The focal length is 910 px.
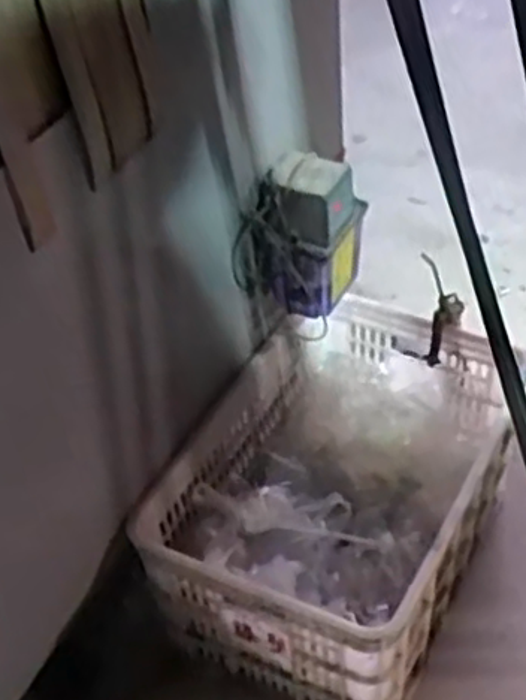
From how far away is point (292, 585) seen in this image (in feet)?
3.909

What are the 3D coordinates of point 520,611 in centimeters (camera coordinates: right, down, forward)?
(38.4, 38.7, 127.9)

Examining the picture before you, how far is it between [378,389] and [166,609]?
468 millimetres

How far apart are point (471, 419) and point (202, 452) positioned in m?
0.435

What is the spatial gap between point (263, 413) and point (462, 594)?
409 mm

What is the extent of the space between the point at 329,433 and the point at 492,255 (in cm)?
74.7

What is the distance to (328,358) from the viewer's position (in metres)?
1.467

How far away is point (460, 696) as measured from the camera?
47.26 inches

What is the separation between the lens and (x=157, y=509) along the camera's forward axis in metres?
1.167

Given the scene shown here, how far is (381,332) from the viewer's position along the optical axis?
140.8 centimetres

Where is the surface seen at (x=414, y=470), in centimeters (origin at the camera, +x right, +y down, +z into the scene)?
(24.0, 19.1, 140.0)

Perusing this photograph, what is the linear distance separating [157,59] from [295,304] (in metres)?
0.386

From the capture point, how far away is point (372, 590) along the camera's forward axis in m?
1.257

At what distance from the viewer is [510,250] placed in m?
1.937

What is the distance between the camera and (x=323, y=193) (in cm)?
117.1

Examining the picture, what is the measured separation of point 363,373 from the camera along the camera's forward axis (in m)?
1.458

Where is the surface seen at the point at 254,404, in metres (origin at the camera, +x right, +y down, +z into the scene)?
(-0.009, 0.086, 1.387)
